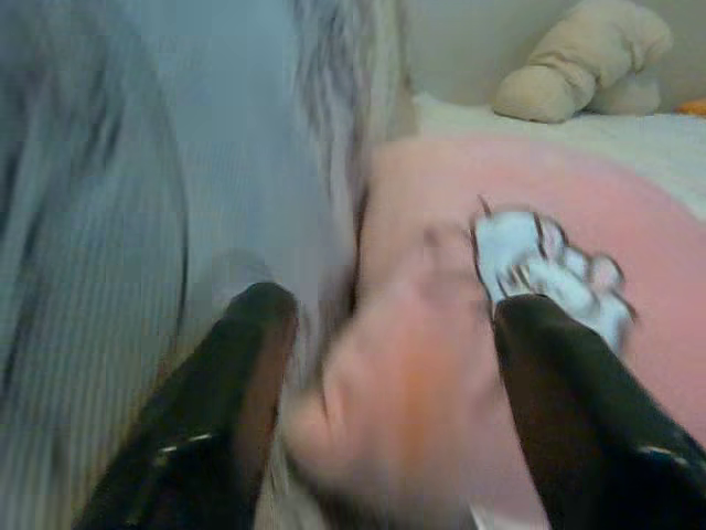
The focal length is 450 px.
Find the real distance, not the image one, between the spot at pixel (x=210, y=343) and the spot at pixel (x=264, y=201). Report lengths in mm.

I'd say 66 mm.

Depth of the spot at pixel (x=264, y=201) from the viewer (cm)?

It's roughly 13.5 cm from the lens.

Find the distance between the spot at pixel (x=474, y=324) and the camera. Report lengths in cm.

I'd estimate 17.9 cm.

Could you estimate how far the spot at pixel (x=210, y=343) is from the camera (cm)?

About 7.8 cm.

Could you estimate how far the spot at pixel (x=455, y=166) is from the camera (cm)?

Close to 29.3 cm.

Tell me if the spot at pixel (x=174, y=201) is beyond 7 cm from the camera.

Yes

